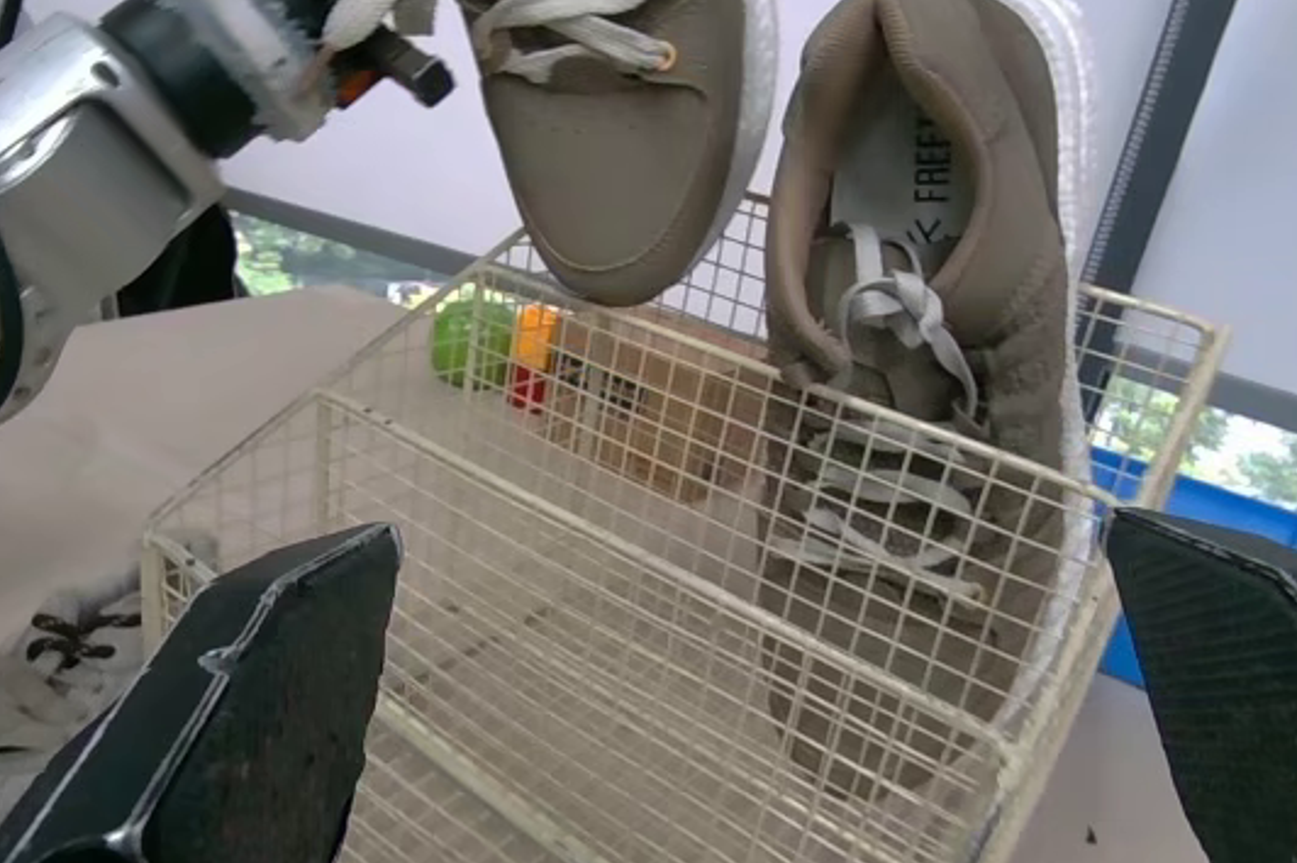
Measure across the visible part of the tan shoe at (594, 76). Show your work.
Physical size: about 7.9 cm
Edge pixels: (486, 106), (773, 29)
Size in the image = sqrt((773 - 486)^2 + (106 - 29)^2) = 297 px
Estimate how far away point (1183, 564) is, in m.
0.09
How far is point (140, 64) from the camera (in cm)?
22.2
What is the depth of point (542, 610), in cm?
44.1
